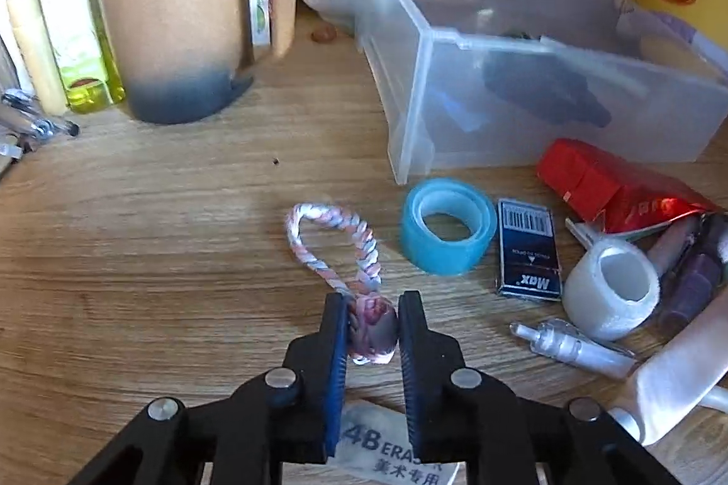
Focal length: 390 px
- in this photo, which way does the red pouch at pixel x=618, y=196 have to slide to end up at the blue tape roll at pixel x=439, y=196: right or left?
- Left.
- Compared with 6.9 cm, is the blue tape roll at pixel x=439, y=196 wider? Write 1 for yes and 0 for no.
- 0
